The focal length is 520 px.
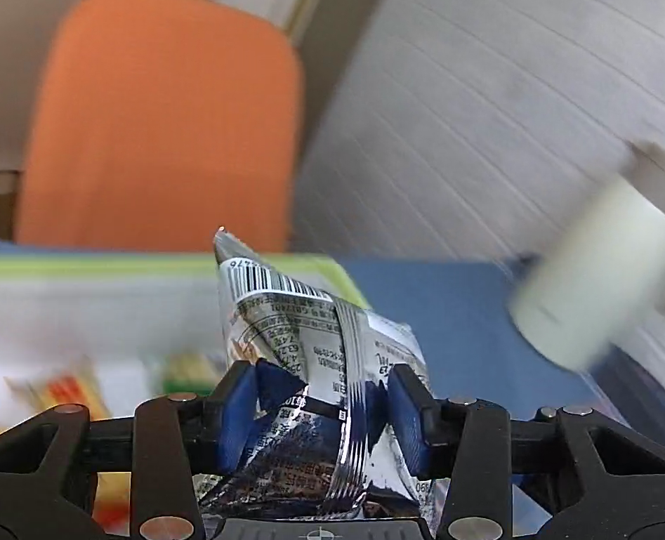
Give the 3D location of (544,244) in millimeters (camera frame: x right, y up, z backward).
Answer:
(299, 35, -698)

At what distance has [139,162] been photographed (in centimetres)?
60.6

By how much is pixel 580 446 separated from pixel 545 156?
69.0 centimetres

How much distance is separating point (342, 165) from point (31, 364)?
869 mm

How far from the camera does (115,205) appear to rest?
612mm

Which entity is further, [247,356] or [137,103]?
[137,103]

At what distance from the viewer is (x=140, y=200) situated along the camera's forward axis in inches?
24.74

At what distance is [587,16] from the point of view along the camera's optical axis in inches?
24.30

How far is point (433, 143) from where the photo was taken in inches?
34.30

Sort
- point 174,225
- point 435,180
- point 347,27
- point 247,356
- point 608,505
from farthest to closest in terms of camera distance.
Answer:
point 347,27
point 435,180
point 174,225
point 247,356
point 608,505

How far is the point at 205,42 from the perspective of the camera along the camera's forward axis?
593 millimetres

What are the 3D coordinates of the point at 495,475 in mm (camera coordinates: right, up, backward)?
(26, -32, -75)

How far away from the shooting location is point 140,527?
61 millimetres

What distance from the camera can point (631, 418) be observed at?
518mm

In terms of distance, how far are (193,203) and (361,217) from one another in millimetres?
428

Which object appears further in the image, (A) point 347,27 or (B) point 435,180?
(A) point 347,27

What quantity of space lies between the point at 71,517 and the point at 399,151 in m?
0.93

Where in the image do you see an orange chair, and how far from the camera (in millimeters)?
[161, 116], 599 millimeters
